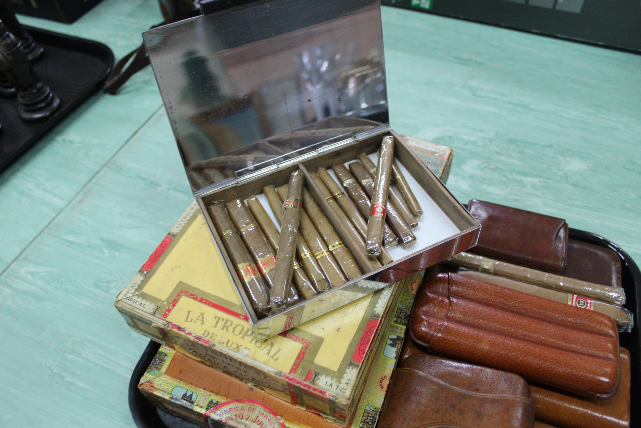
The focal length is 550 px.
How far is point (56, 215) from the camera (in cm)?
53.4
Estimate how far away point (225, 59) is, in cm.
36.1
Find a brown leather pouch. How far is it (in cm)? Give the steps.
Position in the image: (518, 333)
Opposite edges: (416, 302), (618, 364)
Span in the image = √((618 - 416)² + (364 - 302)²) = 211 px
True span ≈ 13.3 cm
Distance from the camera = focal length · true span / span in the image = 550 · 13.3 / 211 = 34.7 cm
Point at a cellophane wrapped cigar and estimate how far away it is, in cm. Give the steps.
Position in the image: (539, 277)
Opposite edges: (447, 259), (624, 298)
Span in the image = √((624 - 447)² + (298 - 259)²) = 181 px
True span ≈ 13.0 cm
Distance from the camera = focal length · true span / span in the image = 550 · 13.0 / 181 = 39.5 cm
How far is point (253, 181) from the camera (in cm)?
39.0
